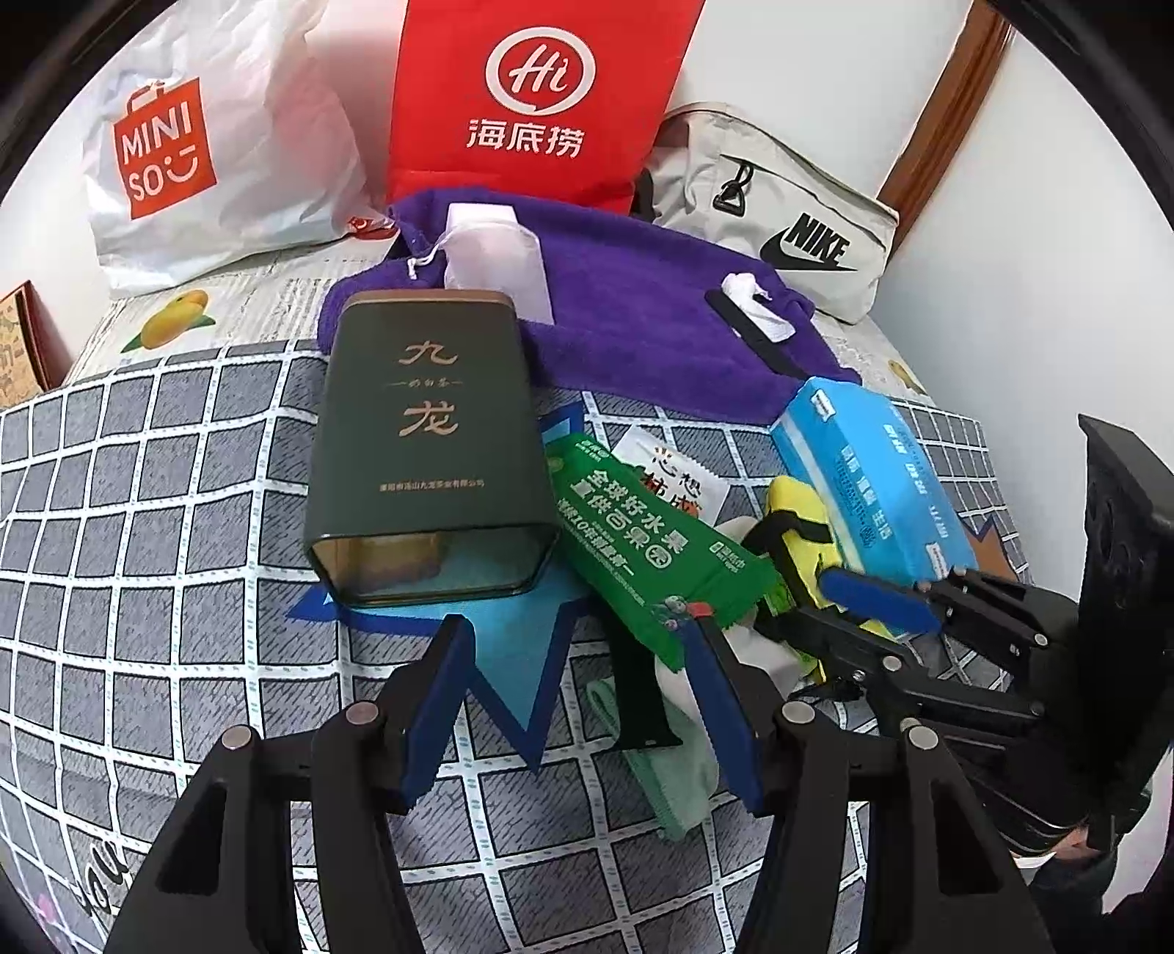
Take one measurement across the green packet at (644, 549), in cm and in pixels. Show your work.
Physical size ≈ 4.7 cm
Edge pixels: (606, 604), (675, 507)
Size in the image = √((675 − 606)² + (604 − 507)²) = 119 px
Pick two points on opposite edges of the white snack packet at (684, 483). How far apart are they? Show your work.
Physical size ≈ 6.5 cm
Edge pixels: (616, 443), (722, 506)
Size in the image = √((722 − 616)² + (506 − 443)²) = 123 px
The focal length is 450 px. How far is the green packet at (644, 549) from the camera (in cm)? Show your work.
Distance from the camera = focal length × physical size / size in the image = 450 × 4.7 / 119 = 17.8 cm
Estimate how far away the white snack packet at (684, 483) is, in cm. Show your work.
Distance from the camera = focal length × physical size / size in the image = 450 × 6.5 / 123 = 23.8 cm
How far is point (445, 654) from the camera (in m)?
0.097
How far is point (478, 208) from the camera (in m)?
0.277
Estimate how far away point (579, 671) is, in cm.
16.8
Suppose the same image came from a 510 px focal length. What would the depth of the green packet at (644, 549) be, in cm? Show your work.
Distance from the camera = focal length × physical size / size in the image = 510 × 4.7 / 119 = 20.1 cm
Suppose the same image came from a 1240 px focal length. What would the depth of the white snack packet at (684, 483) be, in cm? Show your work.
Distance from the camera = focal length × physical size / size in the image = 1240 × 6.5 / 123 = 65.5 cm
